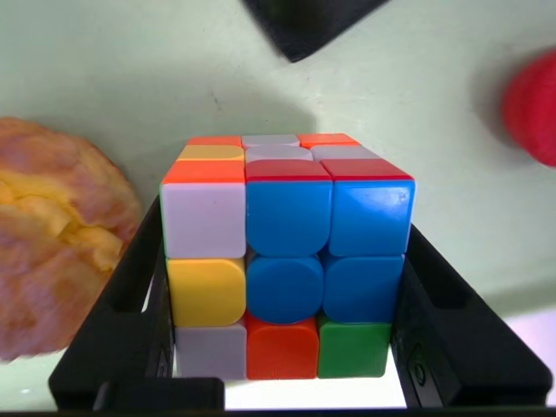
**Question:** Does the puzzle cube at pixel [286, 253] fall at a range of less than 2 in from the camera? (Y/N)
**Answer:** N.

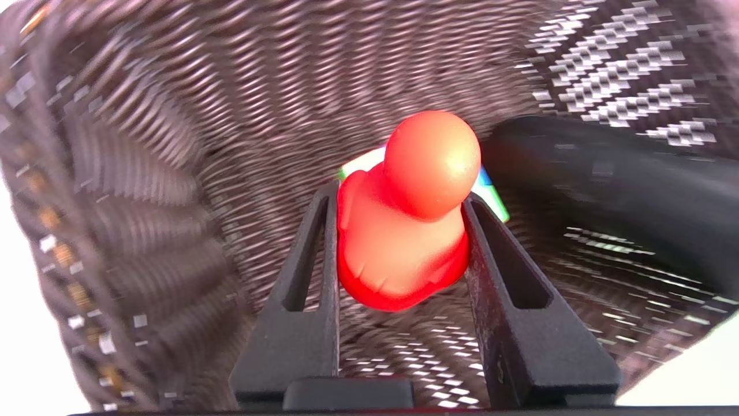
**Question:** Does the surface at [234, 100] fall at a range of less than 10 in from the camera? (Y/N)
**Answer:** Y.

